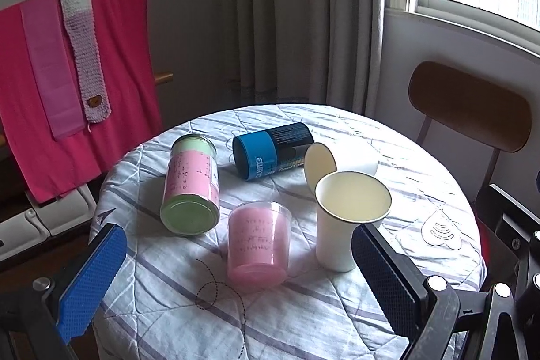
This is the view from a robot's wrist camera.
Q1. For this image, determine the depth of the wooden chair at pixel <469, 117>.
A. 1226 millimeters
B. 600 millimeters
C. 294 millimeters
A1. B

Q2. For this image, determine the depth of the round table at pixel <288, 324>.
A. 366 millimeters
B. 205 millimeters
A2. B

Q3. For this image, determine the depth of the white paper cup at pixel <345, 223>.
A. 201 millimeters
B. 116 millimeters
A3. A

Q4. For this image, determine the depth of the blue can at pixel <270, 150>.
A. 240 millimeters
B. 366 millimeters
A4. B

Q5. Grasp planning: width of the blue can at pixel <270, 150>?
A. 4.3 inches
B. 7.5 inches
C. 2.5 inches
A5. C

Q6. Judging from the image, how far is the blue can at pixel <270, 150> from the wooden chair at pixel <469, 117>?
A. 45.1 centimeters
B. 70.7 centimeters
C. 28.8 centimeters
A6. B

